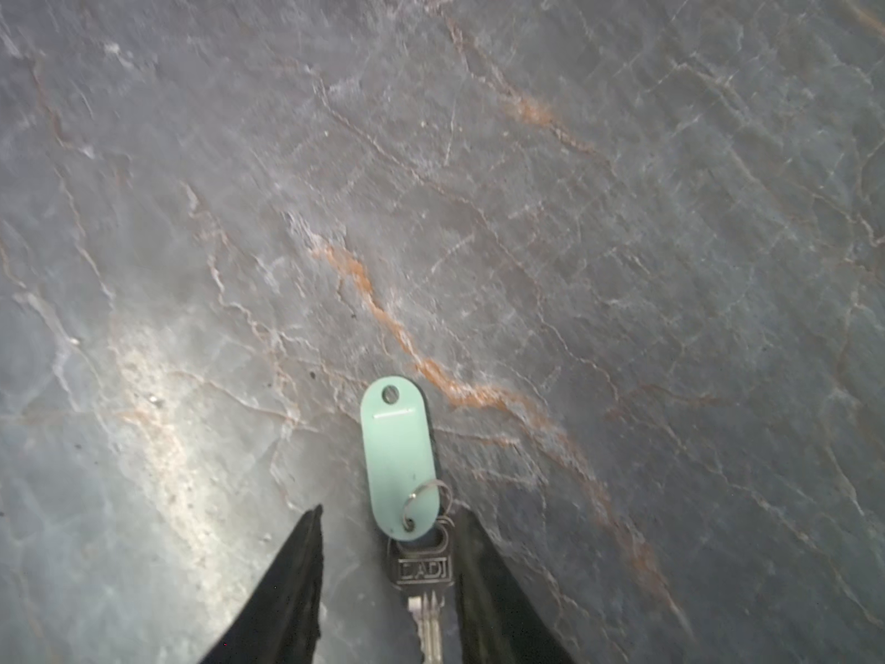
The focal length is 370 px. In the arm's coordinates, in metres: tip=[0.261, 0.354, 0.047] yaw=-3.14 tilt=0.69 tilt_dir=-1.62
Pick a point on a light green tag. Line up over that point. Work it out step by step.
Light green tag: at (398, 450)
Going straight down, the gripper lands at: (379, 505)
Offset right in the picture ~ 0.006 m
Offset up in the picture ~ 0.016 m
Picture right, in the arm's axes = (cos(yaw), sin(yaw)) = (cos(-3.14), sin(-3.14)) = (-1.000, -0.002)
Picture up, in the arm's axes = (-sin(yaw), cos(yaw)) = (0.002, -1.000)
Move = offset right * picture right + offset up * picture up = 0.006 * (-1.000, -0.002) + 0.016 * (0.002, -1.000) = (-0.006, -0.016) m
Goal = tip + move = (0.261, 0.354) + (-0.006, -0.016) = (0.255, 0.338) m
Distance to move = sqrt((-0.006)**2 + (-0.016)**2) = 0.017 m
Lined up already (within 0.02 m)? 0.017 < 0.02, so yes
